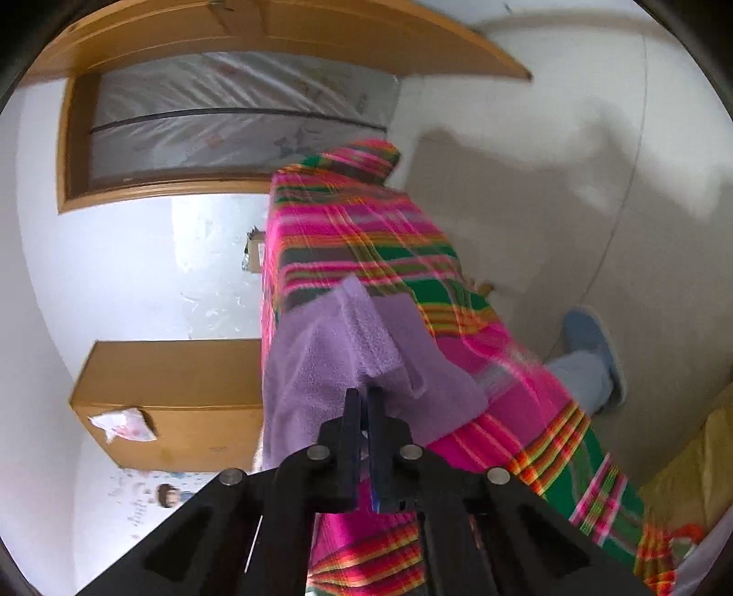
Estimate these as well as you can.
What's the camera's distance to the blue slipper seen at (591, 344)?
0.498m.
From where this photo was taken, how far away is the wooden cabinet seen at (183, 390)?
1.293m.
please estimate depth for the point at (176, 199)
1.107m.
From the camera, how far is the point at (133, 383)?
1.189m.
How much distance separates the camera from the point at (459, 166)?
0.970m.
